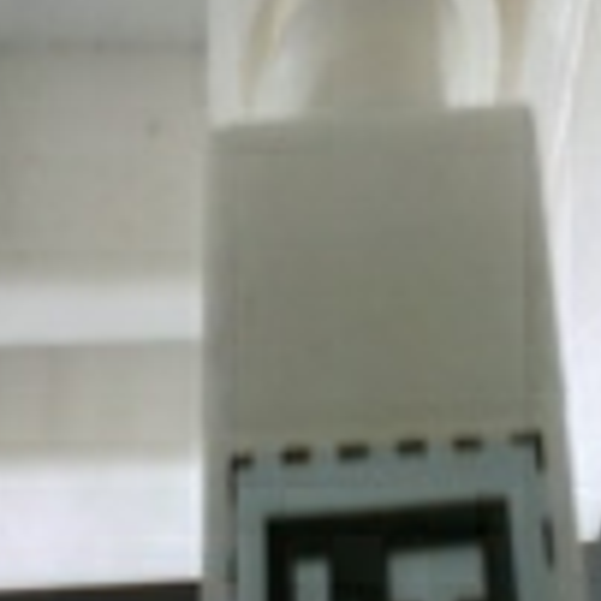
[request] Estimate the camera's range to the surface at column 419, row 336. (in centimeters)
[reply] 7.3
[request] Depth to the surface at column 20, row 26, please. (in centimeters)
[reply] 13.8
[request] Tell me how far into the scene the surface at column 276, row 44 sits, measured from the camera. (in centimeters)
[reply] 10.4
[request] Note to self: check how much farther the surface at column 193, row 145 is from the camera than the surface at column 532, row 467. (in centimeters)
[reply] 6.4
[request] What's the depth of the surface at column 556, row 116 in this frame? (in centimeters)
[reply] 11.3
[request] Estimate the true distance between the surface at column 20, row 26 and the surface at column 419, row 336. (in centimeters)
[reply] 8.5
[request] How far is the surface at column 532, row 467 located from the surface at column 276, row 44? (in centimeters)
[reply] 4.6
